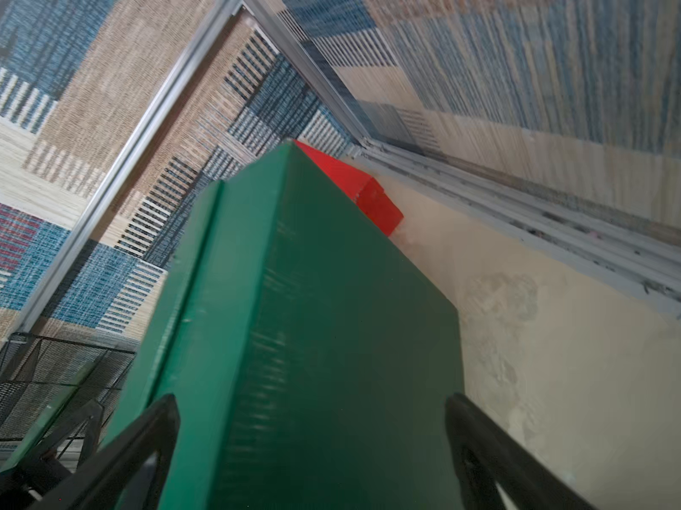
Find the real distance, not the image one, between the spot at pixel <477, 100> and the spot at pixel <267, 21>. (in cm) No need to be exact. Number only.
44
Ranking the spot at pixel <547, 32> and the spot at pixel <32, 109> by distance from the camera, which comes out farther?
spot at pixel <32, 109>
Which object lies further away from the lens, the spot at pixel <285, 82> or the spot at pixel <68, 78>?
spot at pixel <285, 82>
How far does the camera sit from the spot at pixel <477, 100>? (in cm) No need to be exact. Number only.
37
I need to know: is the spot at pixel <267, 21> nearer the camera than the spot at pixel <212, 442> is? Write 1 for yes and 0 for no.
0
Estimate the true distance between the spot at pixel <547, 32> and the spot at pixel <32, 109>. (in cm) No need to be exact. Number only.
72
